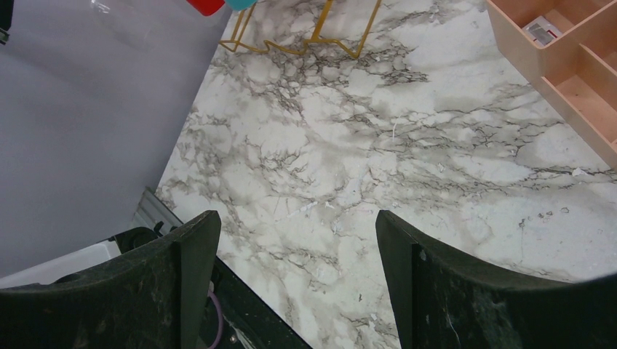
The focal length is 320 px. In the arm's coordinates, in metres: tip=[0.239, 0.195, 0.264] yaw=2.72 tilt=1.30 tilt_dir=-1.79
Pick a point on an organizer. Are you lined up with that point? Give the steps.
Organizer: at (568, 68)
Going straight down, the gripper lands at: (446, 259)
Error right in the image ≈ 0.142 m
Error up in the image ≈ 0.157 m
Image right, in the arm's axes = (cos(yaw), sin(yaw)) = (cos(2.72), sin(2.72)) = (-0.912, 0.409)
Image up, in the arm's axes = (-sin(yaw), cos(yaw)) = (-0.409, -0.912)
Move = error right × image right + error up × image up = 0.142 × (-0.912, 0.409) + 0.157 × (-0.409, -0.912) = (-0.194, -0.085) m
Goal = tip + move = (0.239, 0.195) + (-0.194, -0.085) = (0.045, 0.110) m
Distance to move = √((-0.194)² + (-0.085)²) = 0.212 m
Lined up (within 0.02 m)? 0.212 ≥ 0.02, so no
